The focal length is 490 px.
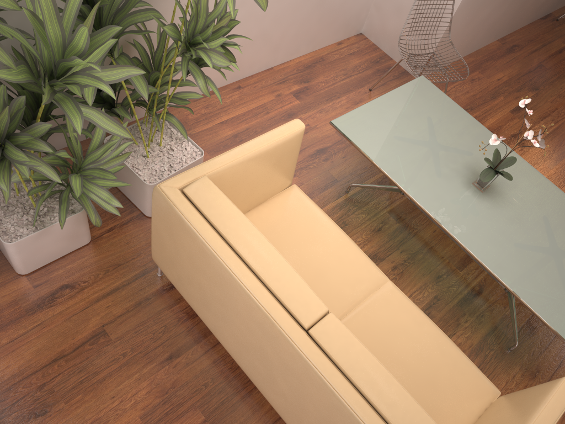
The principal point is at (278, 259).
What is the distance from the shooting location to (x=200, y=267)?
2120mm

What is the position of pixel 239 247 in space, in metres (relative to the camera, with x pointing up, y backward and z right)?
(0.05, -1.97, -0.16)

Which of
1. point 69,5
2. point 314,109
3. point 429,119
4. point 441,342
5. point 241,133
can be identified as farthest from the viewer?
point 314,109

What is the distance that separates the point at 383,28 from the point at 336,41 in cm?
43

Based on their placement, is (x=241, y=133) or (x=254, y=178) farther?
(x=241, y=133)

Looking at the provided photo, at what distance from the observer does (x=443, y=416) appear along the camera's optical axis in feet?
7.27

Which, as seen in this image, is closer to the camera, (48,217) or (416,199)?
(48,217)

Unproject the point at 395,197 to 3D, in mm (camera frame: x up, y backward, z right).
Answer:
(436, -3459, 831)

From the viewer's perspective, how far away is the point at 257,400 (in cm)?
249

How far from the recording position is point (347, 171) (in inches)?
138

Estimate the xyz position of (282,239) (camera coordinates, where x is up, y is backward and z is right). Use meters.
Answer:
(0.10, -2.53, 0.02)

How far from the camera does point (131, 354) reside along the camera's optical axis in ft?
8.11

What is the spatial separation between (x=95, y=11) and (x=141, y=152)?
1.25 metres

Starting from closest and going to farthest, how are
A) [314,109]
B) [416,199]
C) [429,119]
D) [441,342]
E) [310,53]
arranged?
[441,342], [416,199], [429,119], [314,109], [310,53]

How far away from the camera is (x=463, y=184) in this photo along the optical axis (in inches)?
112

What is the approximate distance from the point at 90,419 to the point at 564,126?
4.49 m

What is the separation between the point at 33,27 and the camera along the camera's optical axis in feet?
4.68

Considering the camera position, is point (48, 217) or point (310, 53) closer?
point (48, 217)

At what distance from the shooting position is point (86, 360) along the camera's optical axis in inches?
94.7

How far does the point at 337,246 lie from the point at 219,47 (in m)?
1.13

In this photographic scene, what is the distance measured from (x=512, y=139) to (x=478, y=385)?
2.62 meters

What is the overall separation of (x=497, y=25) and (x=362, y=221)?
9.29 feet

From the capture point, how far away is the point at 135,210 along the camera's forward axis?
9.60ft
